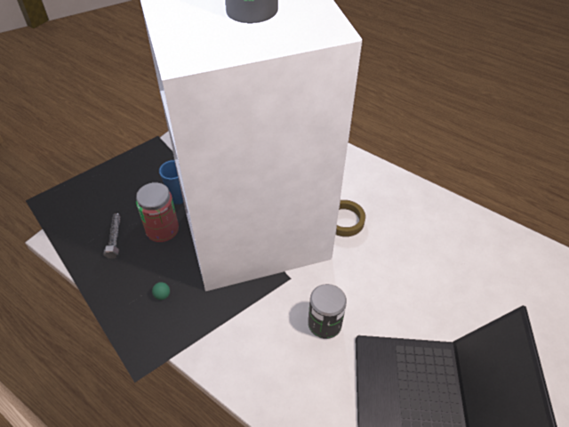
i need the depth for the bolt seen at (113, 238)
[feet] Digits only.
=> 4.2
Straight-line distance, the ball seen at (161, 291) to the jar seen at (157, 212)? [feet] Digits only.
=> 0.6
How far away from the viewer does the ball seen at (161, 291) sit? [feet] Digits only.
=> 3.8
